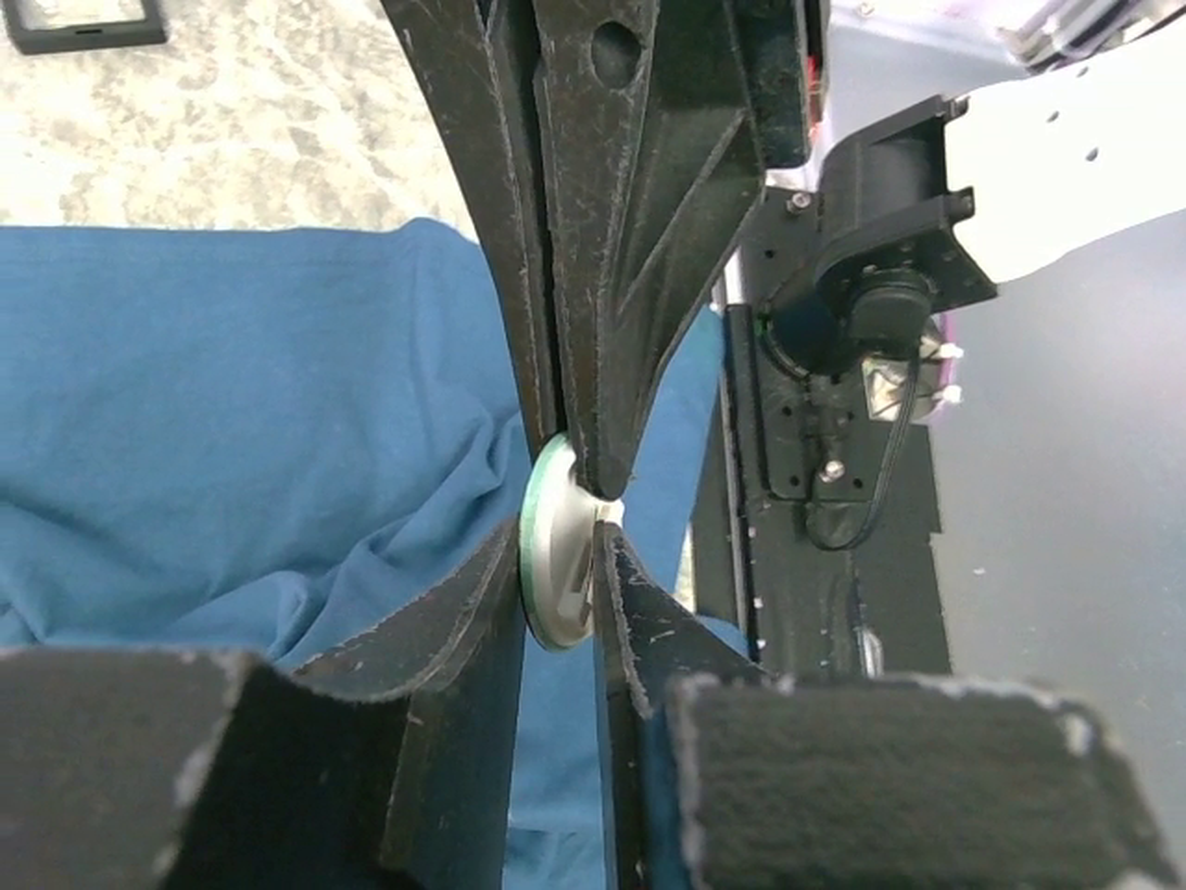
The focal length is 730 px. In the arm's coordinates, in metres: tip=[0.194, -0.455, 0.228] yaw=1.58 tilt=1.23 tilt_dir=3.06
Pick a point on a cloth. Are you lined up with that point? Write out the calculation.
Cloth: pixel (262, 431)
Going straight down, the gripper lands at: (561, 535)
Error right in the image: about -0.106 m
Error up in the image: about 0.087 m
Image right, in the arm's axes = (cos(yaw), sin(yaw)) = (cos(1.58), sin(1.58)) = (-0.009, 1.000)
Image up, in the arm's axes = (-sin(yaw), cos(yaw)) = (-1.000, -0.009)
Move = error right * image right + error up * image up = -0.106 * (-0.009, 1.000) + 0.087 * (-1.000, -0.009) = (-0.086, -0.107) m
New position = tip + move = (0.194, -0.455) + (-0.086, -0.107) = (0.108, -0.562) m
Distance to move = sqrt((-0.086)^2 + (-0.107)^2) = 0.137 m
Lined up (within 0.02 m)? 0.137 >= 0.02, so no
